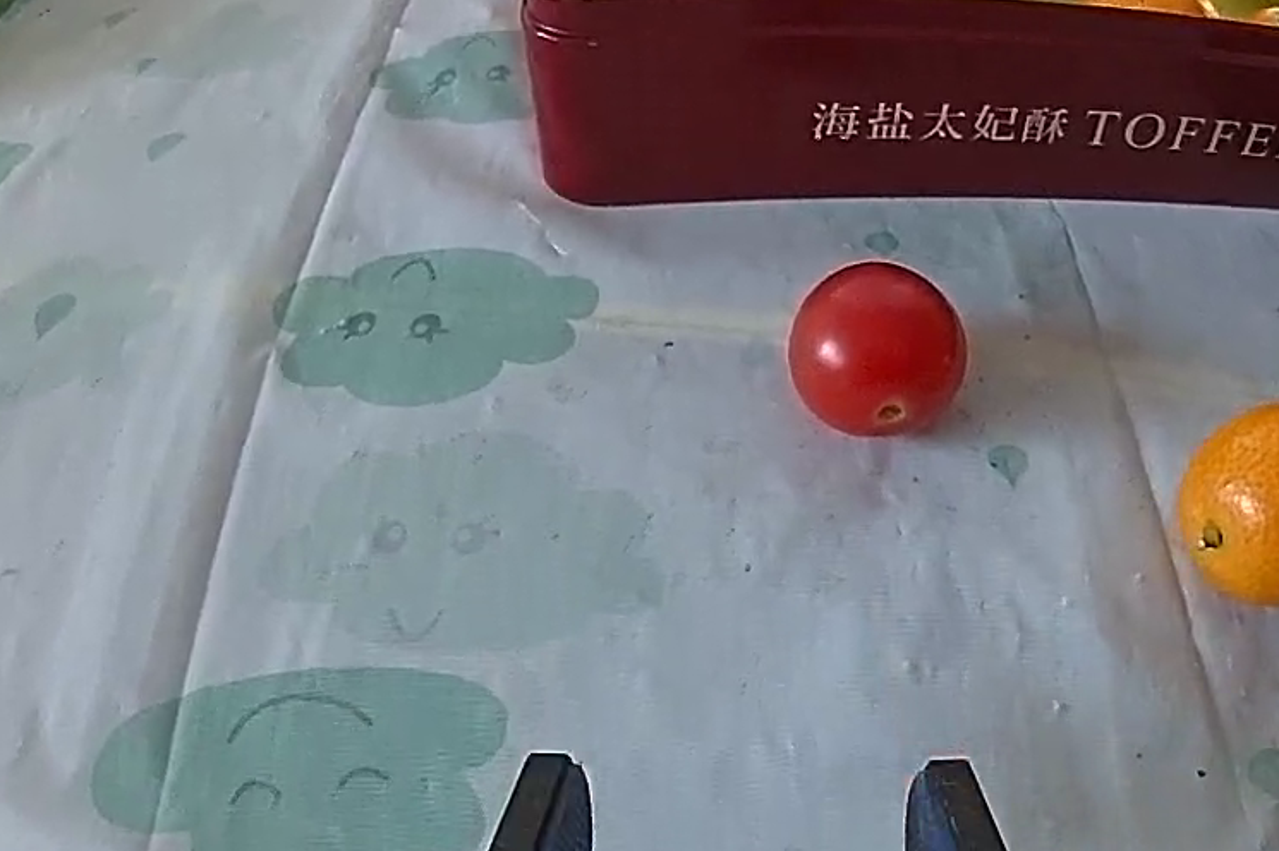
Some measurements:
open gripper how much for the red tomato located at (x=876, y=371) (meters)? I'd estimate 0.031 meters.
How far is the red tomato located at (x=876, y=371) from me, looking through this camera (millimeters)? That's 172 millimeters.
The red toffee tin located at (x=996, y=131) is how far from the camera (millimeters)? Around 214 millimeters.
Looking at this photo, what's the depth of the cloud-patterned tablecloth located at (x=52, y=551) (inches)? Roughly 6.7 inches from the viewpoint.
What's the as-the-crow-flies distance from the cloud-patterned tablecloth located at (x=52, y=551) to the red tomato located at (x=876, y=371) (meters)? Somewhere around 0.157 meters.
